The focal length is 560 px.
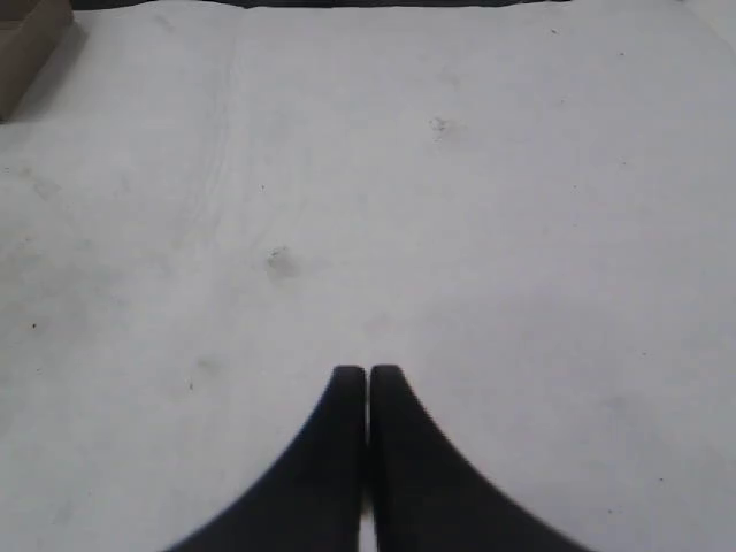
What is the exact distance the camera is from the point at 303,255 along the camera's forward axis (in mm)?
279

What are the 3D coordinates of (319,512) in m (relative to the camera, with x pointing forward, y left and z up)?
(0.067, 0.006, -0.031)

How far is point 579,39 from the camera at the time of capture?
17.25 inches

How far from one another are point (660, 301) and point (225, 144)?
249mm

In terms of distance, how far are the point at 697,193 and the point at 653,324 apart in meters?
0.103

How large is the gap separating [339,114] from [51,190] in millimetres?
172

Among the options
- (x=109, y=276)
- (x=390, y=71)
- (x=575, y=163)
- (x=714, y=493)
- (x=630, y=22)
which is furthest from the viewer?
(x=630, y=22)

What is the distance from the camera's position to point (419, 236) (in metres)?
0.291

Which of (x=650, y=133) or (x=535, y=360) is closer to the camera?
(x=535, y=360)

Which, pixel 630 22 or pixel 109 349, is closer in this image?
pixel 109 349

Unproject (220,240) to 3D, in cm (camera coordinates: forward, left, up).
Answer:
(28.4, 7.5, 0.5)

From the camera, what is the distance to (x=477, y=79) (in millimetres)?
398

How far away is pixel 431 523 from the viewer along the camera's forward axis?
0.065m

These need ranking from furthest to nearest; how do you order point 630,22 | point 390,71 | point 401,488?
point 630,22 > point 390,71 > point 401,488

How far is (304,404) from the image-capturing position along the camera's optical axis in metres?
0.225

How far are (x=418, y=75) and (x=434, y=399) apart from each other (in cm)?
25.2

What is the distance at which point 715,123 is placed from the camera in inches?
14.11

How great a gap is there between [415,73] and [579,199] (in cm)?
15.6

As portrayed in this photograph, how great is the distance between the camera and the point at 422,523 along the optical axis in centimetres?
6.5

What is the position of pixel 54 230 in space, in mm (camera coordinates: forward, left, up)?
(285, 157, 10)

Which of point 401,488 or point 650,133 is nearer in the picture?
point 401,488

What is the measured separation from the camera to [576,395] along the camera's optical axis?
0.760 ft

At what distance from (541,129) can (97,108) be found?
280 mm
